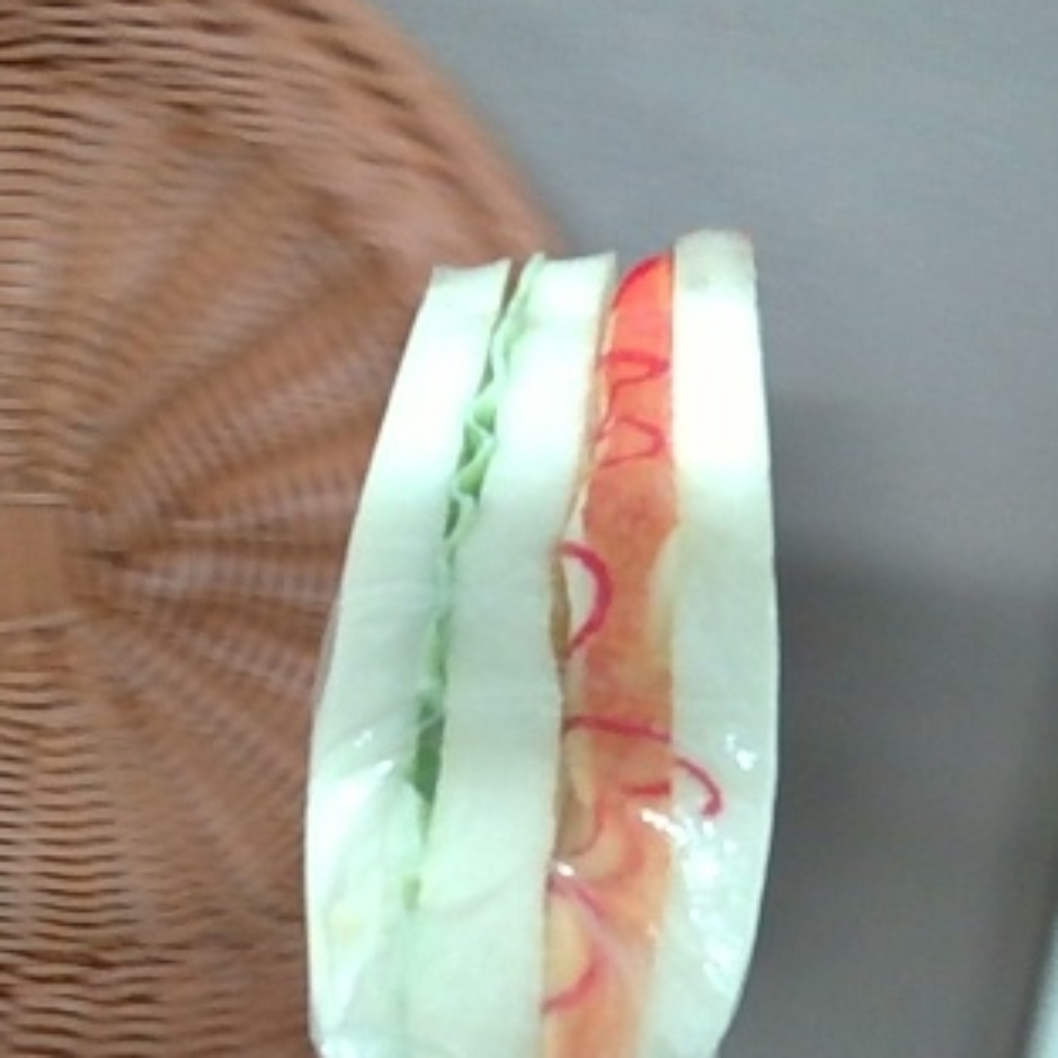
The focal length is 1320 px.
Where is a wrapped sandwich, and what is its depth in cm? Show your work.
Position in the image: (552, 762)
Edge pixels: (305, 850), (768, 850)
Apparent span = 768 - 305 = 463 px
Real span: about 4.8 cm
Depth = focal length * real span / apparent span = 1320 * 4.8 / 463 = 13.7 cm
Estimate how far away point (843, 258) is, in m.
0.30
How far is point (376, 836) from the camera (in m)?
0.14
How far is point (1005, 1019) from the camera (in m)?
0.34
